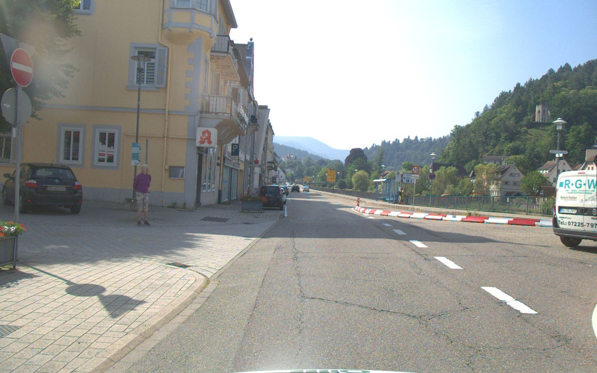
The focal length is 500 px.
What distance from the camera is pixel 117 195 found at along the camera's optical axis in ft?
73.1

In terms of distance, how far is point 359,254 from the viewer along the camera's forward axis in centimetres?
1067

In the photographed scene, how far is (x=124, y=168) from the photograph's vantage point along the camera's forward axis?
877 inches

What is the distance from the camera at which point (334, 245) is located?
39.3 feet

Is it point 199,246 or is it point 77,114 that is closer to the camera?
point 199,246

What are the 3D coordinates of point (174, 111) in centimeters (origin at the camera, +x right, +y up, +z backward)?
(-568, 301, -2214)

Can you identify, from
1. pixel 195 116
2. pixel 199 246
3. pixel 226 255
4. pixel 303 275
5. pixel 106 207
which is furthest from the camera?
pixel 195 116

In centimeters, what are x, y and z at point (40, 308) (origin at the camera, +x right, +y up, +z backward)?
(-293, -133, -559)

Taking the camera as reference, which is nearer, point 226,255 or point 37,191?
point 226,255

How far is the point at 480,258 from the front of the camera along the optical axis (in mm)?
10305

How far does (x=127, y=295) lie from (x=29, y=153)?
62.6 ft

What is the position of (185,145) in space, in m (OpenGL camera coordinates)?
(-5.20, 1.58, -22.14)

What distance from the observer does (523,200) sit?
25.9 m

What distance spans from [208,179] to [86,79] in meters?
7.25

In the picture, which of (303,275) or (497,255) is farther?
(497,255)

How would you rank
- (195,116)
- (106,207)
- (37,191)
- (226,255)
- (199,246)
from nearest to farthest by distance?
(226,255) → (199,246) → (37,191) → (106,207) → (195,116)

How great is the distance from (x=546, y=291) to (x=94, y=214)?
46.8ft

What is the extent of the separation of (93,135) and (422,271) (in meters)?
18.2

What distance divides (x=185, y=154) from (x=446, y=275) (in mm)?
15962

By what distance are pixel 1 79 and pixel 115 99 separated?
663 cm

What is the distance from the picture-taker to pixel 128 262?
30.0ft

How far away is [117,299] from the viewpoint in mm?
6193

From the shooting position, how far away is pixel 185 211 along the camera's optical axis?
2051 cm
